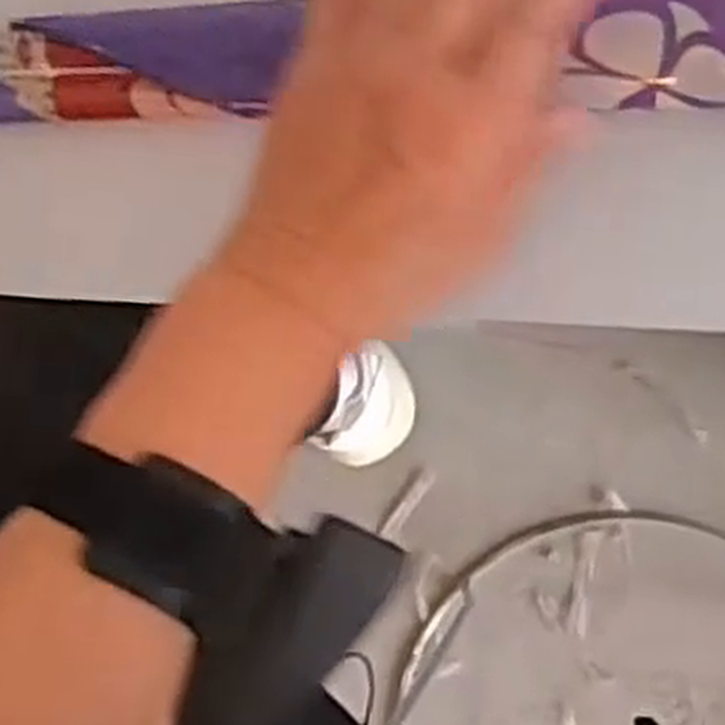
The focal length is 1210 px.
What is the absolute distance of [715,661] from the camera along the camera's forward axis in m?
0.871

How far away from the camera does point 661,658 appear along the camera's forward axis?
2.868 feet

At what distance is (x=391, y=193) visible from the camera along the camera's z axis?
35.7 cm

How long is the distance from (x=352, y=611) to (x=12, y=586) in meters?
0.093

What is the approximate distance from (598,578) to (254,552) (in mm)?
569

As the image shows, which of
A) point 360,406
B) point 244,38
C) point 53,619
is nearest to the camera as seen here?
point 53,619

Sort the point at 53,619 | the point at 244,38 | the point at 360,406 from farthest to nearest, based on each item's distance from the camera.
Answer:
the point at 360,406, the point at 244,38, the point at 53,619

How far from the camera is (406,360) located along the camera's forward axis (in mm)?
884

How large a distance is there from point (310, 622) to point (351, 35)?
0.178 m

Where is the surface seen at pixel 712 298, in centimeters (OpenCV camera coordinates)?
(12.7, -2.3, 42.8)

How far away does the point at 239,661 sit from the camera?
1.189 ft

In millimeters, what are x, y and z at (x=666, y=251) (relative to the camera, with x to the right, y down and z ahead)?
(110, -40, 428)

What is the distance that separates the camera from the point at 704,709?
2.865ft

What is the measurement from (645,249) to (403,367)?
0.457m

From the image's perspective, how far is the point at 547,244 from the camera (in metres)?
0.434

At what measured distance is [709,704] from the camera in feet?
2.860

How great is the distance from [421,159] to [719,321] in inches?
5.57

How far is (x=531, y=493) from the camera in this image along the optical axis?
901 millimetres

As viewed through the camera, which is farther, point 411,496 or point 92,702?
point 411,496

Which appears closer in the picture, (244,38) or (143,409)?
(143,409)

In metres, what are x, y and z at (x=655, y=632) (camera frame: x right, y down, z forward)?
(0.214, 0.197, 0.877)

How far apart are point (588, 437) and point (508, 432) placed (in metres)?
0.059

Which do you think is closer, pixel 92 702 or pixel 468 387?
pixel 92 702
